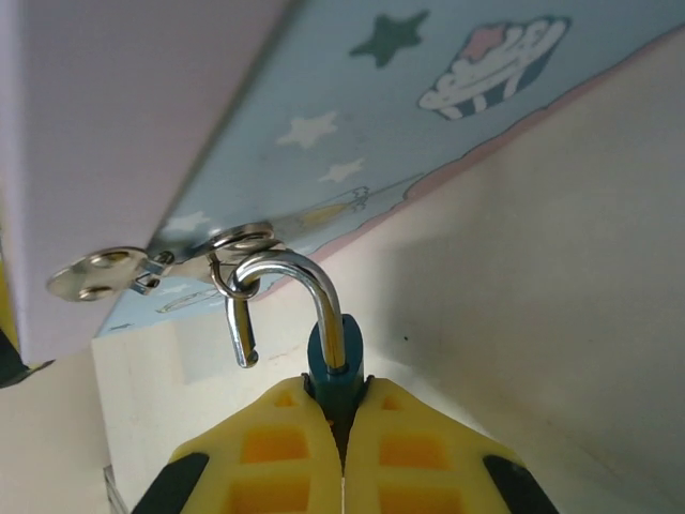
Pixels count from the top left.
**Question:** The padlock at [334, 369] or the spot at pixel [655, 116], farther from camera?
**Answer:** the padlock at [334, 369]

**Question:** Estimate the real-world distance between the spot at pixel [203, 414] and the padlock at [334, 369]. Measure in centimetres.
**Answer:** approx. 17.8 centimetres

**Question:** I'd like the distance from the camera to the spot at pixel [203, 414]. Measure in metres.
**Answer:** approx. 0.231 metres

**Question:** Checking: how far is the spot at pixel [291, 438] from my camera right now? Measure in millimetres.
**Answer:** approx. 72 millimetres

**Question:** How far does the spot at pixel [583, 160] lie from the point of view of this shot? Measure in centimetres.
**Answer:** approx. 6.8 centimetres

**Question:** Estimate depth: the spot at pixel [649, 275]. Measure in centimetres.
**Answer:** approx. 6.3 centimetres

